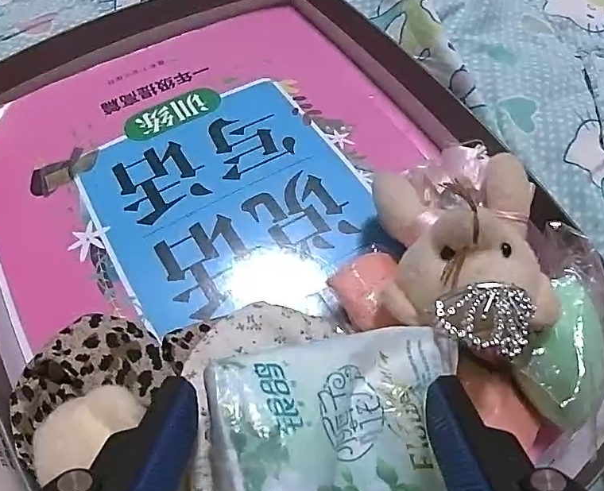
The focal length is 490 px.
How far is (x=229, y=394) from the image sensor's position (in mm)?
109

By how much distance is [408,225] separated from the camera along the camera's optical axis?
17.5cm

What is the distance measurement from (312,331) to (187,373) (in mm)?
42

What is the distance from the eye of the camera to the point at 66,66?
0.772ft

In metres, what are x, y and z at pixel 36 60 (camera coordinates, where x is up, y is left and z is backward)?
(0.101, 0.144, -0.223)

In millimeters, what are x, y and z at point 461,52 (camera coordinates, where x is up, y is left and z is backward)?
(121, -99, -278)

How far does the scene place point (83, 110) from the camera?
229mm

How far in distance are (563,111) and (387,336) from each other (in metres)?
0.211

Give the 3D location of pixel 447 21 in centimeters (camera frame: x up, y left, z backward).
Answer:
(15.2, -9.6, -29.3)

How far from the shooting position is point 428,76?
22.5 centimetres

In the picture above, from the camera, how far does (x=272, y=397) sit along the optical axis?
0.111 m

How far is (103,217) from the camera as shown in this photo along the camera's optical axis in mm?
203

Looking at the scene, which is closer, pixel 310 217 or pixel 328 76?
pixel 310 217

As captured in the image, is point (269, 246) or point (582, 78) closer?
point (269, 246)

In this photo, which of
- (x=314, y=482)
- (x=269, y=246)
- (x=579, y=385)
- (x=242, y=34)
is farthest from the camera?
(x=242, y=34)

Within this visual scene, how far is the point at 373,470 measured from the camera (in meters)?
0.113

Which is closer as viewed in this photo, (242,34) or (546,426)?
(546,426)

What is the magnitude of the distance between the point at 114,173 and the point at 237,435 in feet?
0.501

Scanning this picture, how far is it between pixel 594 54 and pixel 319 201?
251mm

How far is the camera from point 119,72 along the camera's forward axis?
244 millimetres

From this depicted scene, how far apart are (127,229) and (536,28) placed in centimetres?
30.4

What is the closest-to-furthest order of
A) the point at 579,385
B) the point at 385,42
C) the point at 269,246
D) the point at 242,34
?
the point at 579,385, the point at 269,246, the point at 385,42, the point at 242,34

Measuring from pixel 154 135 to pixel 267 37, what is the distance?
3.74 inches
